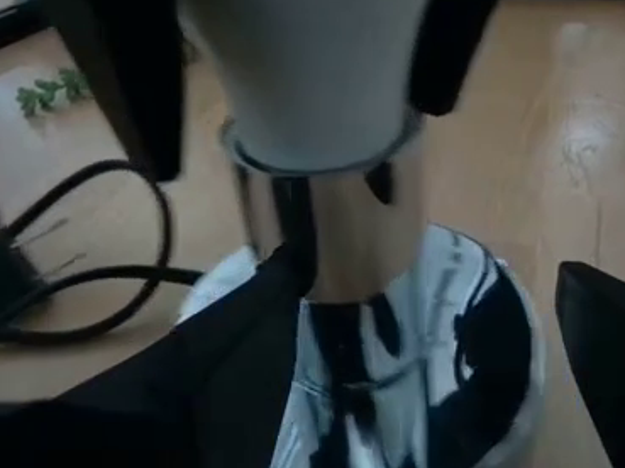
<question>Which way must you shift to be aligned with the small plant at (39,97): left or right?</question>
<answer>The small plant at (39,97)? left.</answer>
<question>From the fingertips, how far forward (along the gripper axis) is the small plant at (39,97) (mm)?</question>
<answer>Around 213mm to go.</answer>
